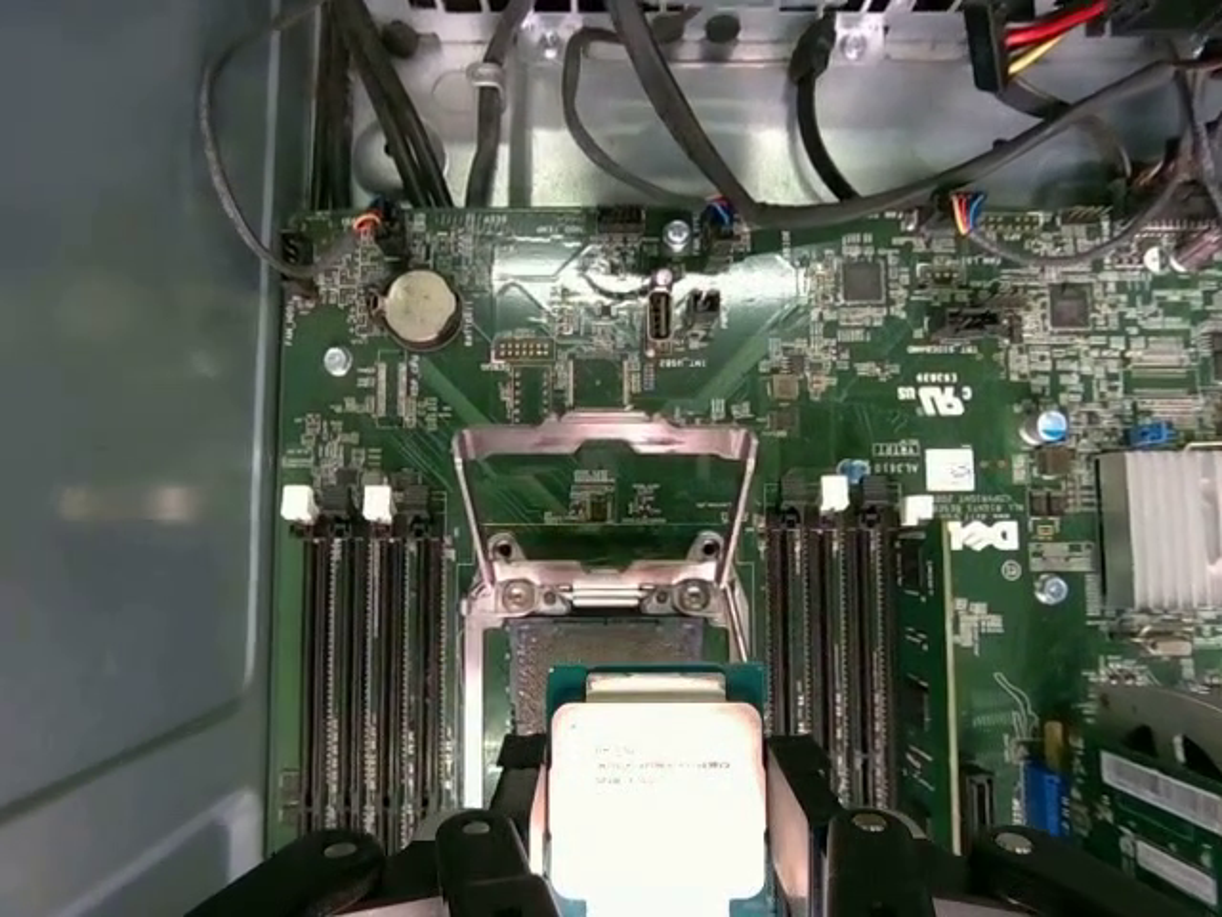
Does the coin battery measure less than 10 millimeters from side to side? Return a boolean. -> false
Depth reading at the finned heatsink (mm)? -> 194
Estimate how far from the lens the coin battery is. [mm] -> 204
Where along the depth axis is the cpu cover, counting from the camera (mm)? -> 206
